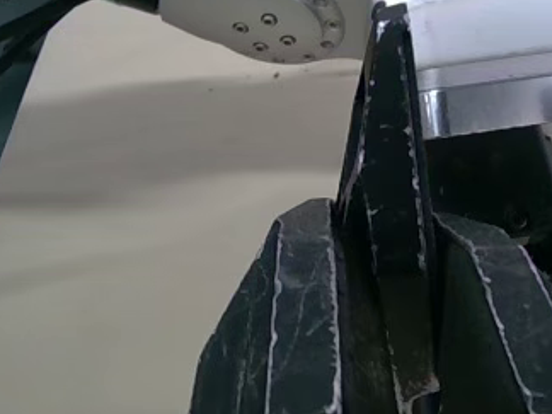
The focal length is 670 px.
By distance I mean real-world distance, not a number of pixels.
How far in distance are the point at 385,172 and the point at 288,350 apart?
0.026 meters

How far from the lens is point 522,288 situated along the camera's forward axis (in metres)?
0.070

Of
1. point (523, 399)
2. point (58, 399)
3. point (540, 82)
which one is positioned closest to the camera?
point (523, 399)

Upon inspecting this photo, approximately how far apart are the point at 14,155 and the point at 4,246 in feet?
0.161

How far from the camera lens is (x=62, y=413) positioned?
0.652ft

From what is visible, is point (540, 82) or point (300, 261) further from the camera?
point (540, 82)

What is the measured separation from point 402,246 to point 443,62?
4.3 cm

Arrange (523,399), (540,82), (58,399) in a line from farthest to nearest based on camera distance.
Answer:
(58,399)
(540,82)
(523,399)

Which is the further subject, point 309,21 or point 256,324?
point 309,21

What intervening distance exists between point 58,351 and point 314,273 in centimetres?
16.2

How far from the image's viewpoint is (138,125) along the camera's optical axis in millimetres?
286

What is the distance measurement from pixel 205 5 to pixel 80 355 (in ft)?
0.382

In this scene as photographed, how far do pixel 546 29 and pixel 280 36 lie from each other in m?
0.134

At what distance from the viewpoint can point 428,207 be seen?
7.9 centimetres

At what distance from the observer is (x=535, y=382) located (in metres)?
0.060

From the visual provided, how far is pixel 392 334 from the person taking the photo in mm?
83

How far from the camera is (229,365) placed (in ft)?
0.211

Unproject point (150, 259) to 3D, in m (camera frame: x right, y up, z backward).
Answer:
(-0.041, -0.017, -0.234)

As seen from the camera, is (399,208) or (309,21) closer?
(399,208)

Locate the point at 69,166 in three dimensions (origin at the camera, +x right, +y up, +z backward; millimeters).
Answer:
(-81, 17, -274)

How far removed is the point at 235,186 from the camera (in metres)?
0.254

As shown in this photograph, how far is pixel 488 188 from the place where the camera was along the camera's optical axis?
152 mm

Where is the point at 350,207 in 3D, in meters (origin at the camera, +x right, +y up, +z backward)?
(0.009, 0.000, -0.083)
